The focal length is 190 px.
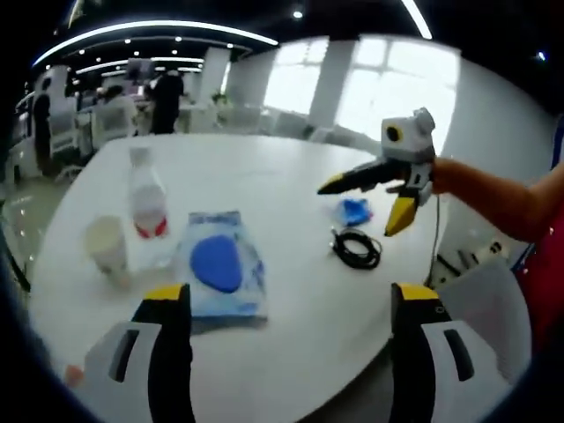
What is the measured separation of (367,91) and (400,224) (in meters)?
2.963

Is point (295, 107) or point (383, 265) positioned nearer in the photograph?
point (383, 265)

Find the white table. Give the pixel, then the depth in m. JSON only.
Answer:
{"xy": [292, 176], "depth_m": 0.669}

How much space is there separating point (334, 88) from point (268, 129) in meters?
1.383

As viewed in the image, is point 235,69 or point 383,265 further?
point 235,69

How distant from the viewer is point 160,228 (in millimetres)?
192

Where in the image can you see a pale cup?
(107, 244)

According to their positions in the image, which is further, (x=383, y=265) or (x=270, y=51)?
(x=270, y=51)

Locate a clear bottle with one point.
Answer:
(147,201)

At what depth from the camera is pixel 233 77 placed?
5377mm

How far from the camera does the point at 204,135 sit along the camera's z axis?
0.944 m

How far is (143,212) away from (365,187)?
0.315 m

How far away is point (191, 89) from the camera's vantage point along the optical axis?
4385 millimetres

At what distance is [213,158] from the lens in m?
0.651

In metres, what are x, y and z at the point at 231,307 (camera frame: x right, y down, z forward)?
(-0.071, 0.124, 0.197)

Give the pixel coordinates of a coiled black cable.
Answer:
(356,248)

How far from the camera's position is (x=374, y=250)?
0.375m

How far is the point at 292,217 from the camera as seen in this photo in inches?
17.11

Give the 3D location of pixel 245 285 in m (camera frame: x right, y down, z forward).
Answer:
(-0.062, 0.111, 0.242)

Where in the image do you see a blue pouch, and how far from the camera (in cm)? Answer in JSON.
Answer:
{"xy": [221, 269], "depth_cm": 24.8}

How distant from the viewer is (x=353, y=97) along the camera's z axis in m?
2.486

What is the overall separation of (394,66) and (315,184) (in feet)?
8.732
